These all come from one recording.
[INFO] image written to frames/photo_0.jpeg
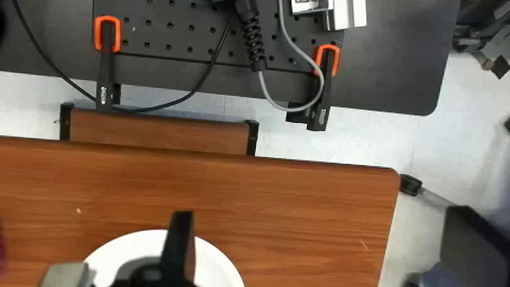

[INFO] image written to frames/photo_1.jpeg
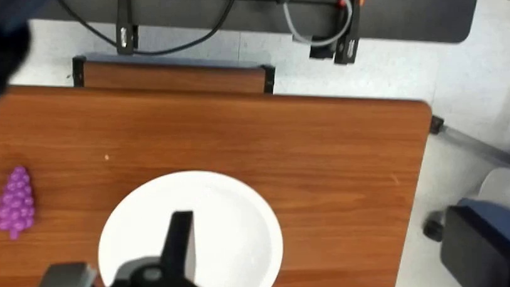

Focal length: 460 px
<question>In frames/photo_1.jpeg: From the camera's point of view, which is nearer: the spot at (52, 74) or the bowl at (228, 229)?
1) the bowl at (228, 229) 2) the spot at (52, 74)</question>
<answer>1)</answer>
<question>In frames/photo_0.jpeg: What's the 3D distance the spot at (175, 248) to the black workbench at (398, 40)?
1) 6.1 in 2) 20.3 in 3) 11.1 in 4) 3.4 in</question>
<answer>2)</answer>
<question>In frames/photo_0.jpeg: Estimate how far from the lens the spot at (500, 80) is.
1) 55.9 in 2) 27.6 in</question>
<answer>1)</answer>
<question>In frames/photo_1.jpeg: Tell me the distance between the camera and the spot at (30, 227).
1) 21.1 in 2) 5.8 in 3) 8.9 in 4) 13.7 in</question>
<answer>1)</answer>
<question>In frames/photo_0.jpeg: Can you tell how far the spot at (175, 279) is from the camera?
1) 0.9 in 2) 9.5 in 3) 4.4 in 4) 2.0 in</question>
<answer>3)</answer>
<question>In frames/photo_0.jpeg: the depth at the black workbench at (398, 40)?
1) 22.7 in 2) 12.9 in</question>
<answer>1)</answer>
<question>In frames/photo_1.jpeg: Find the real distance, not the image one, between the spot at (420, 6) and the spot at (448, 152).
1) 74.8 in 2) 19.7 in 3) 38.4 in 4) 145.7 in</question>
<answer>3)</answer>
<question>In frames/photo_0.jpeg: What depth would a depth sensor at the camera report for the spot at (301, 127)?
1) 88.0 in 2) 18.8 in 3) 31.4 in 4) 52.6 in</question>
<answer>4)</answer>
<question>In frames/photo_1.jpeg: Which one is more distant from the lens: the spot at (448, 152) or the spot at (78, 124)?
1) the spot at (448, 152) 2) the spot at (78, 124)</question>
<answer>1)</answer>
